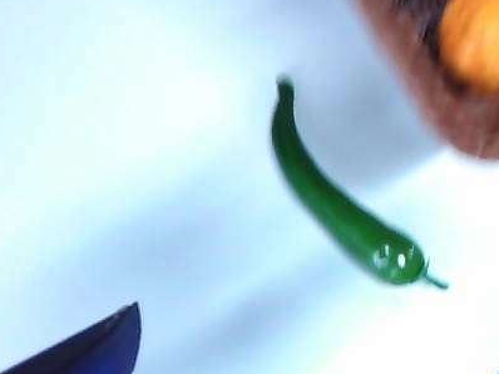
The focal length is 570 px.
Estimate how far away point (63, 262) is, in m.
0.34
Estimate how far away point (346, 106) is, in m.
0.39
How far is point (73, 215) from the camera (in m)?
0.35
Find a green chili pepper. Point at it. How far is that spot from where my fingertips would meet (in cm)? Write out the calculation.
Where the fingertips would meet: pixel (335, 321), depth ≈ 13.3 cm
Green chili pepper: pixel (337, 201), depth ≈ 33.3 cm
Ahead = object depth − fingertip depth = 33.3 − 13.3 = 20.0 cm
Right of the fingertips ≈ 0.1 cm
Down from the fingertips ≈ -3.0 cm
Distance = √(ahead² + right² + down²) = √(20.0² + 0.1² + (-3.0)²) = 20.2 cm
